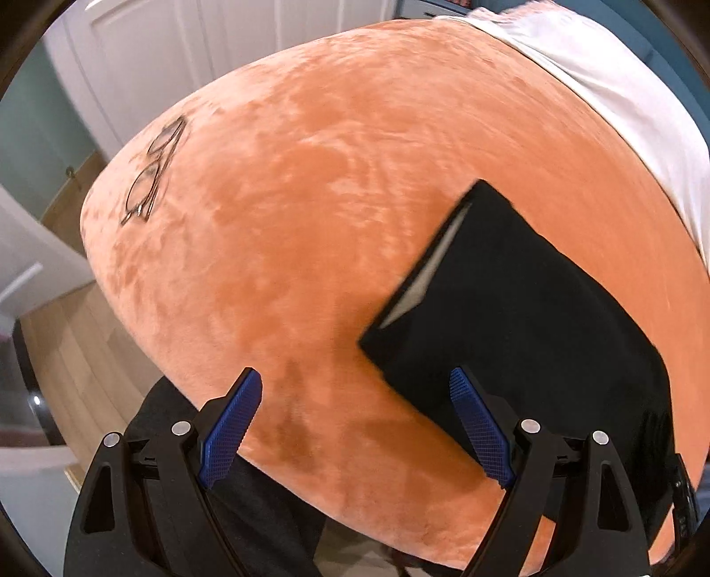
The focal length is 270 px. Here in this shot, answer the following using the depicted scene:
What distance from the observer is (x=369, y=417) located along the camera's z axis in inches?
5.91

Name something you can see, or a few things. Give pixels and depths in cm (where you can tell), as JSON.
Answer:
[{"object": "black pants", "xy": [524, 320], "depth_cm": 13.7}, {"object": "white sheet", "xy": [621, 98]}, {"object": "orange velvet bedspread", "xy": [311, 200], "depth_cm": 19.1}]

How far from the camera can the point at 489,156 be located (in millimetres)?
248

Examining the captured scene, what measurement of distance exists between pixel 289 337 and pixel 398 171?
162 mm

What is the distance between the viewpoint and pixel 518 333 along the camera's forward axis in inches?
5.30

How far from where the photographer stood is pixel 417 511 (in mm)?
137

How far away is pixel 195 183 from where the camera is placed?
7.25 inches

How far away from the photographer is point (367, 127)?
231mm

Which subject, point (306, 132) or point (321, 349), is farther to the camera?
point (306, 132)

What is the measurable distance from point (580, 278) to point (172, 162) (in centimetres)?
36.1

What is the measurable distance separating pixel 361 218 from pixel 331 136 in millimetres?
100

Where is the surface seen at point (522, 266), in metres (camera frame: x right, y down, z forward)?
(0.102, -0.019, 0.146)

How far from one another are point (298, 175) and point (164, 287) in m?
0.132

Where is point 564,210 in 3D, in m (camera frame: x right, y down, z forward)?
(0.246, -0.104, 0.243)

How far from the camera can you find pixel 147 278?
158 millimetres

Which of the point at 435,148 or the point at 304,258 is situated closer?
the point at 304,258

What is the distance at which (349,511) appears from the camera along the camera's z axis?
13.5cm

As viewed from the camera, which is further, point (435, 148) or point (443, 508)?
point (435, 148)
